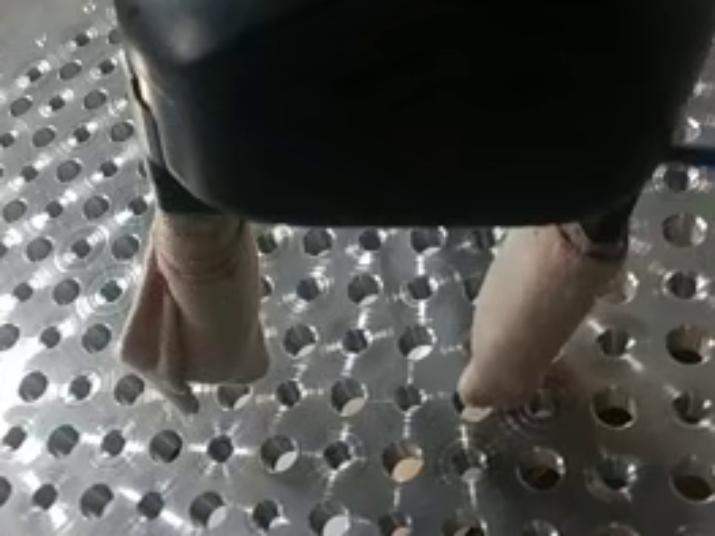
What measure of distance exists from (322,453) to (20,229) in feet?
0.393

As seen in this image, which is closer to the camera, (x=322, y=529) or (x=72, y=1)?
(x=322, y=529)

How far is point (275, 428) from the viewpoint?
183mm

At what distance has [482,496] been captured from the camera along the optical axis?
0.164 metres

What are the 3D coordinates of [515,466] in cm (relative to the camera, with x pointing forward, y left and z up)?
(16.6, -3.2, -4.0)

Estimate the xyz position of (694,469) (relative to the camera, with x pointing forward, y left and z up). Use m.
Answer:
(0.159, -0.064, -0.038)

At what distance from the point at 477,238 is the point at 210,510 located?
0.087m

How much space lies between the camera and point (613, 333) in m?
0.176

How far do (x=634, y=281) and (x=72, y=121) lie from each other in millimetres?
174

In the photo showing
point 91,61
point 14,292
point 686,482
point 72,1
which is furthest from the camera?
point 72,1

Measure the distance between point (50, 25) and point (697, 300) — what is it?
0.749ft

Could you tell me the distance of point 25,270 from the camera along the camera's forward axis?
228mm

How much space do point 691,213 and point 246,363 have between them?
10.6 centimetres

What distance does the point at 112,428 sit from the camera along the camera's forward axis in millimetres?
194

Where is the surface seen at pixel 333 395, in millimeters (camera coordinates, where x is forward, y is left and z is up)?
(184, 5, -29)

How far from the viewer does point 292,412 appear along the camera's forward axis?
0.605 feet

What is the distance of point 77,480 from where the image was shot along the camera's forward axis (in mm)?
188

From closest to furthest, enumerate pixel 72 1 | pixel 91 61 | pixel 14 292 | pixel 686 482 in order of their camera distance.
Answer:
pixel 686 482, pixel 14 292, pixel 91 61, pixel 72 1

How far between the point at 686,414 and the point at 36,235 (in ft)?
0.577

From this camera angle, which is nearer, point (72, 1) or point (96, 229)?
point (96, 229)

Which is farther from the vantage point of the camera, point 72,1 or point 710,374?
point 72,1

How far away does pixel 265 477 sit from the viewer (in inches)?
6.98

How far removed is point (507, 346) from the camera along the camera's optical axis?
144 millimetres
